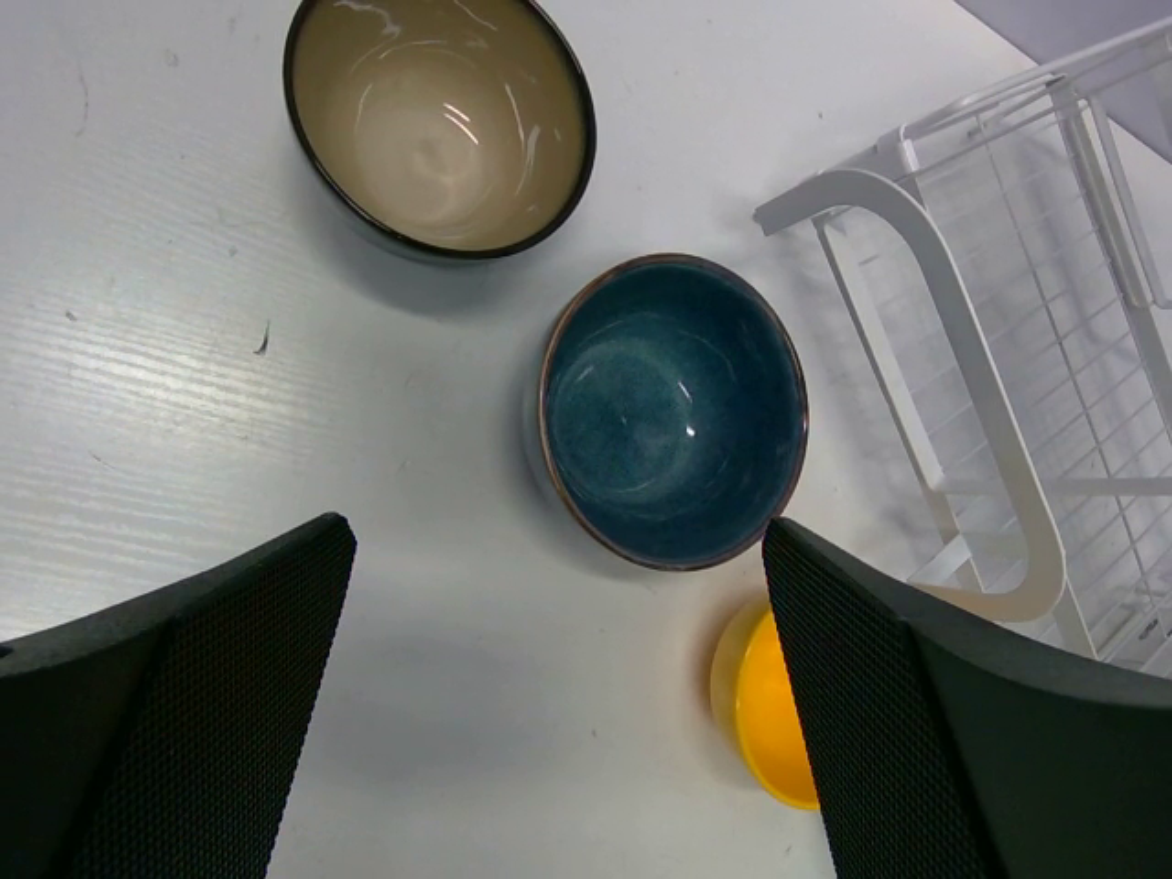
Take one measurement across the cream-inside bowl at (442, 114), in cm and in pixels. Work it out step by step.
Physical size ≈ 12.0 cm
Opposite edges: (295, 129), (594, 129)
Apparent size = 594 - 295 = 299 px
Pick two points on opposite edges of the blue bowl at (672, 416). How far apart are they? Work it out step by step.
Physical size ≈ 13.8 cm
Opposite edges: (672, 255), (672, 568)
Apparent size = 568 - 255 = 313 px
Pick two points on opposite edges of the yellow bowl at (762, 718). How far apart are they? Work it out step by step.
Physical size ≈ 8.4 cm
Opposite edges: (732, 620), (775, 796)
Apparent size = √((775 - 732)² + (796 - 620)²) = 181 px
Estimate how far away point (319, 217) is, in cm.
31.6
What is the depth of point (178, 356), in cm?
28.9
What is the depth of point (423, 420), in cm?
33.1
